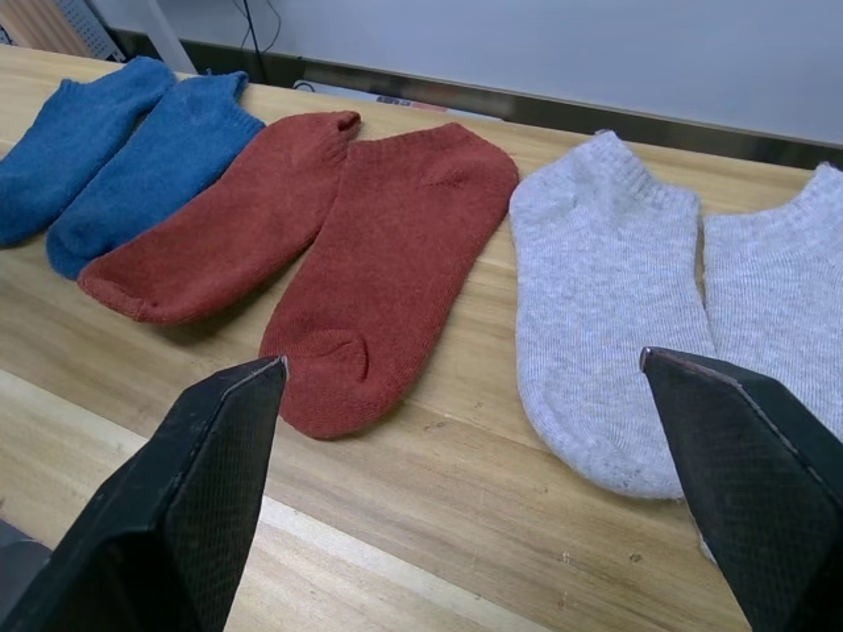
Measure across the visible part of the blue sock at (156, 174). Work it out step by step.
Real size ~ 19.2 cm
Opposite edges: (67, 276), (245, 75)
Apparent size = sqrt((245 - 67)**2 + (276 - 75)**2) = 268 px
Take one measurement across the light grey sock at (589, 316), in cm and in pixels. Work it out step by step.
Real size ~ 8.0 cm
Opposite edges: (518, 320), (703, 311)
Apparent size = sqrt((703 - 518)**2 + (320 - 311)**2) = 185 px
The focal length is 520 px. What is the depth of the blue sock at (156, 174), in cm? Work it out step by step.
Depth = focal length * real size / apparent size = 520 * 19.2 / 268 = 37.3 cm
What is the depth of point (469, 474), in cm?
21.3
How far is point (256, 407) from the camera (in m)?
0.085
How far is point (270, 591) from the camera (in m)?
0.202
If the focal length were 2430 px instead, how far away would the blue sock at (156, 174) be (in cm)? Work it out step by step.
Depth = focal length * real size / apparent size = 2430 * 19.2 / 268 = 174.1 cm
